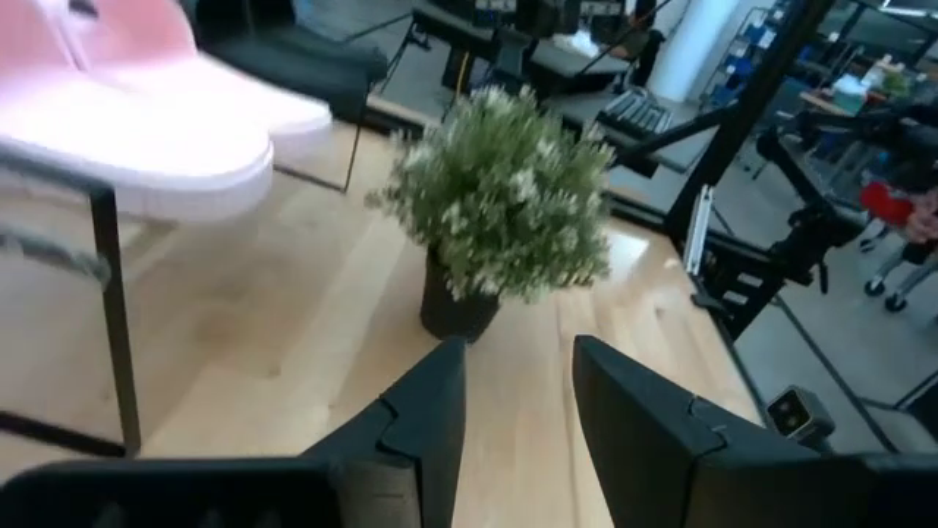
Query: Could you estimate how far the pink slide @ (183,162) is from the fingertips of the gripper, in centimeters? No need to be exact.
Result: about 20 cm
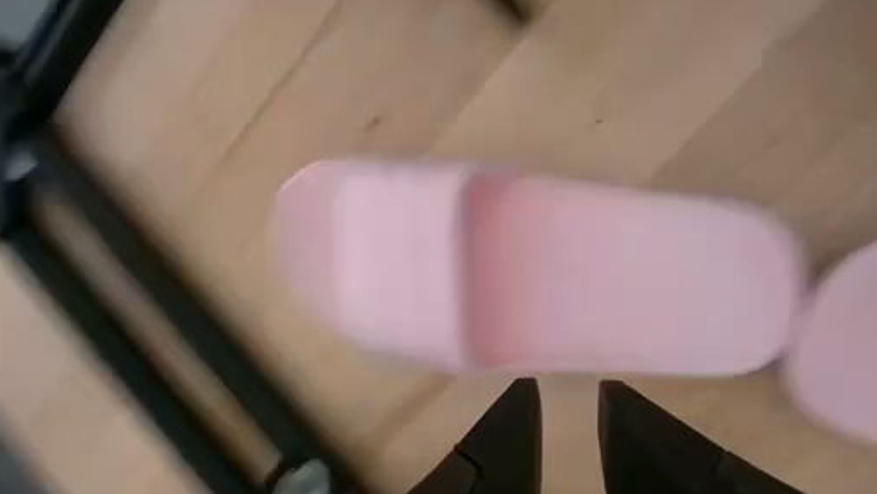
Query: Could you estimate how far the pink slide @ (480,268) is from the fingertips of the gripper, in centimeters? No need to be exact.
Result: about 18 cm
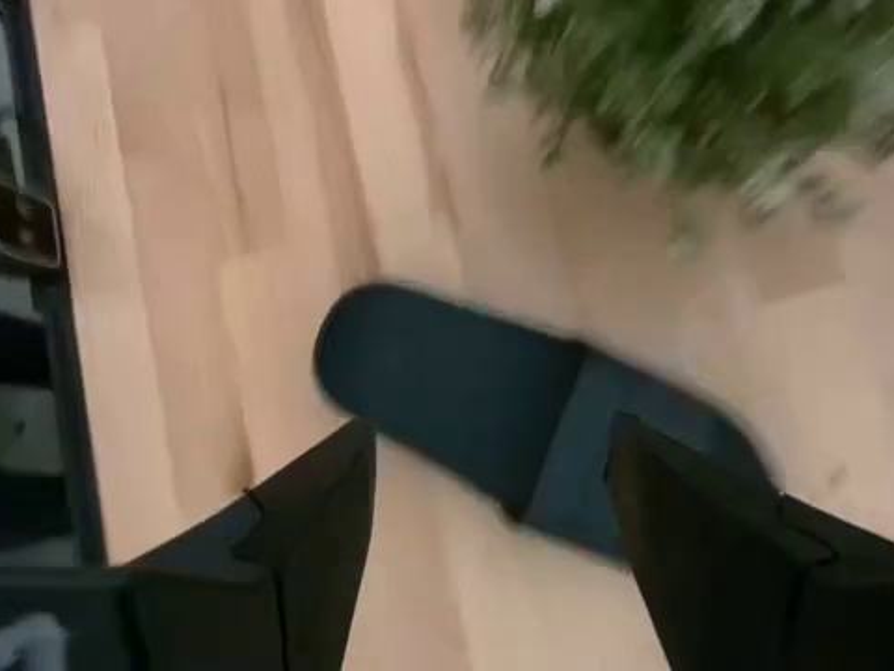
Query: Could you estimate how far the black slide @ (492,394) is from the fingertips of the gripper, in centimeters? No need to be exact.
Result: about 20 cm
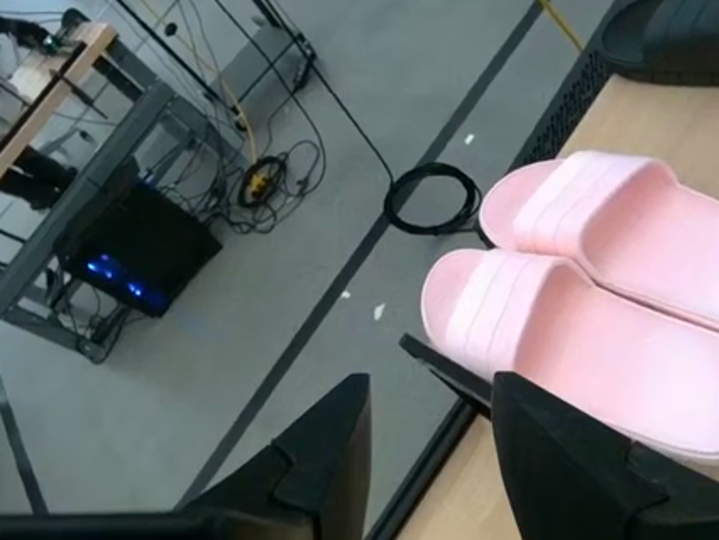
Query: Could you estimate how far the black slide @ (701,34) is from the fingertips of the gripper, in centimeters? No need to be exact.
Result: about 44 cm
